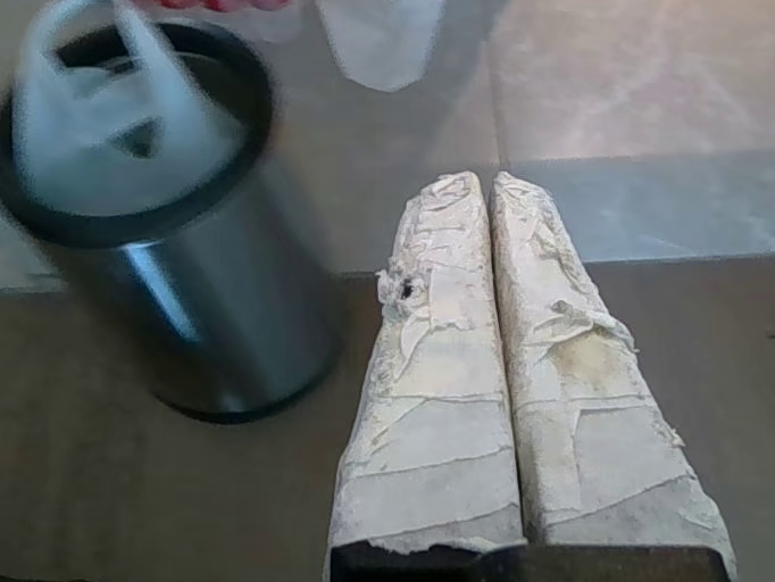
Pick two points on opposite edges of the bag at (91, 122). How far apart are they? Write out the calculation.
Actual size: about 13.9 cm
Edges: (23, 181), (173, 52)
Size in the image = sqrt((173 - 23)^2 + (181 - 52)^2) = 198 px
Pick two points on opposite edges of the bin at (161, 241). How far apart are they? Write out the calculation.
Actual size: about 17.7 cm
Edges: (67, 282), (293, 186)
Size in the image = sqrt((293 - 67)^2 + (282 - 186)^2) = 246 px
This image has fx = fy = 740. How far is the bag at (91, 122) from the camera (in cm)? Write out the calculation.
Depth = focal length * actual size / size in the image = 740 * 13.9 / 198 = 51.9 cm
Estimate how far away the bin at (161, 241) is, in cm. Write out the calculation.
Depth = focal length * actual size / size in the image = 740 * 17.7 / 246 = 53.2 cm
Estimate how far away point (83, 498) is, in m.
0.715
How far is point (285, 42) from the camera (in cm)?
101.9
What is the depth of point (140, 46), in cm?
51.8
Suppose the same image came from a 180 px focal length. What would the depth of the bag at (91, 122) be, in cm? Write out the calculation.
Depth = focal length * actual size / size in the image = 180 * 13.9 / 198 = 12.6 cm
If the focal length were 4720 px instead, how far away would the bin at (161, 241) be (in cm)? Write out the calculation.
Depth = focal length * actual size / size in the image = 4720 * 17.7 / 246 = 339.6 cm
